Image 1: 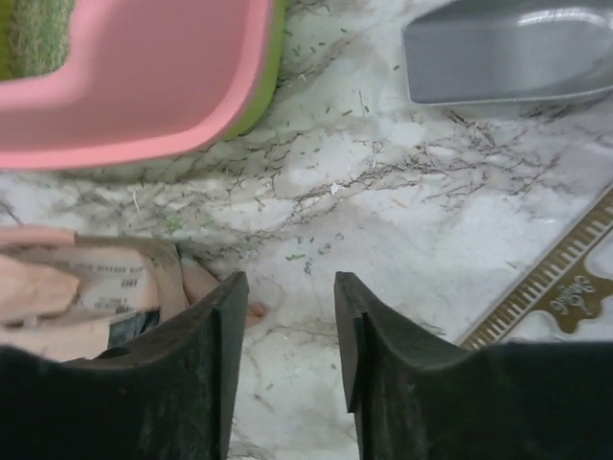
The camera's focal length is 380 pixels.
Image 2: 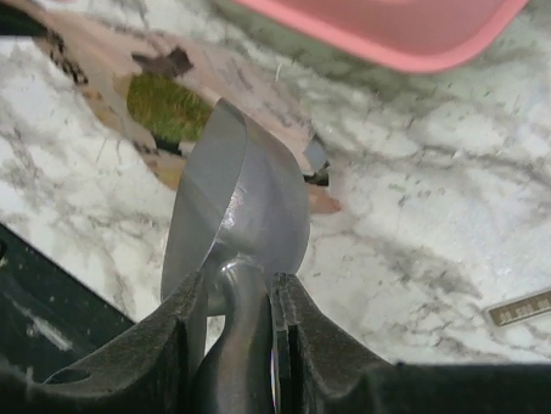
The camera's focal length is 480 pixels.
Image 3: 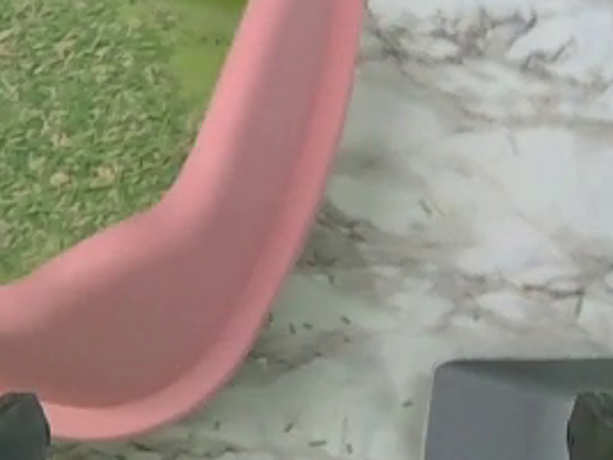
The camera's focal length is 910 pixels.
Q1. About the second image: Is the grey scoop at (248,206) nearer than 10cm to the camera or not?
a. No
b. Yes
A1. a. No

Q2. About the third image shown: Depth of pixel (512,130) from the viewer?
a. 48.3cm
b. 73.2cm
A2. a. 48.3cm

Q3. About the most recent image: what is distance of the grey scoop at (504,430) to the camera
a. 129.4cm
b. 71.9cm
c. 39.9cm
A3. c. 39.9cm

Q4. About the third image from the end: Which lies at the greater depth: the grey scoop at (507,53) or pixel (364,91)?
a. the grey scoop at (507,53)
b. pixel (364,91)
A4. b. pixel (364,91)

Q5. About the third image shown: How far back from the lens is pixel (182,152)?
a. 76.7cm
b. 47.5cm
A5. b. 47.5cm

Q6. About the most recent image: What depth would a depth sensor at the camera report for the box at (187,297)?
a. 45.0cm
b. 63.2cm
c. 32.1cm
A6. c. 32.1cm

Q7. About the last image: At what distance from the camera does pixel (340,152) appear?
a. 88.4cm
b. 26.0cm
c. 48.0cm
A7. c. 48.0cm

